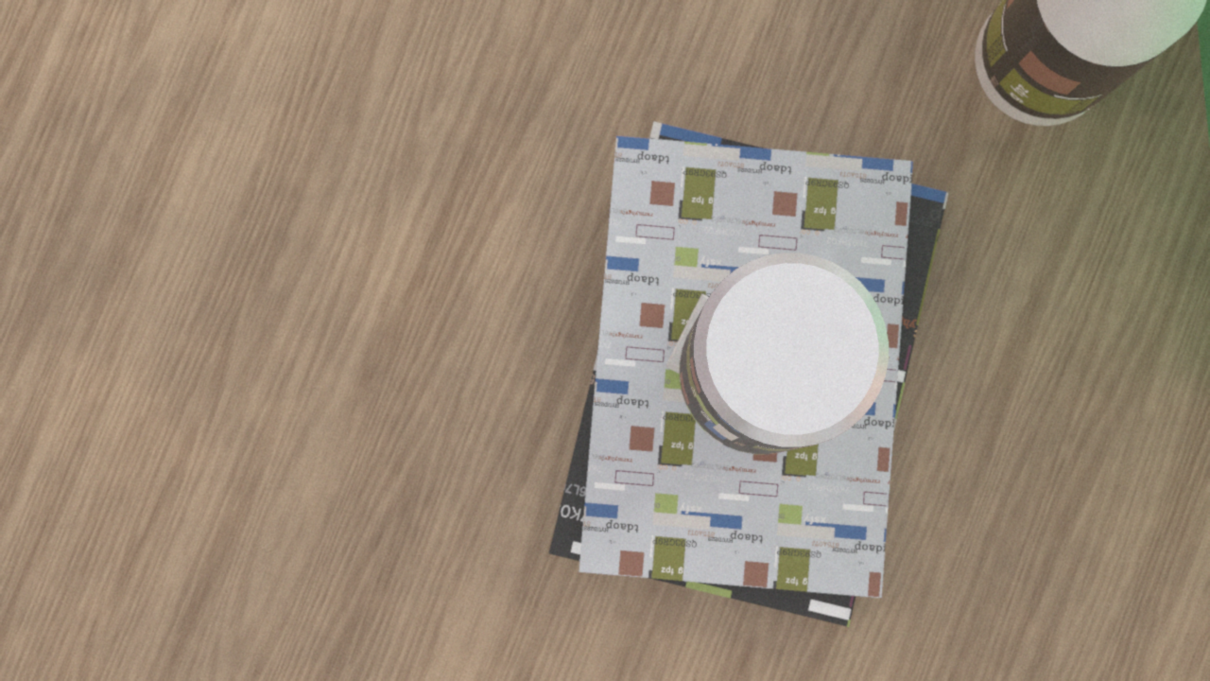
Taking depth into account, what's the distance between the spot at x=1089, y=222 and the spot at x=617, y=388? Use cm. Roughly is fine.

22 cm

Farther one, the can at x=784, y=355 or the book at x=640, y=411?

My answer is the book.

Camera distance of the spot at x=558, y=533? Use cm. Roughly is fine.

Estimated at 77 cm.

Estimate the camera's range to the spot at x=1000, y=286. Use cm. Roughly is fine.

Looks like 81 cm.

Which one is closer to the lens, the spot at x=1089, y=222 or the spot at x=714, y=423, in this image?

Should be the spot at x=714, y=423.

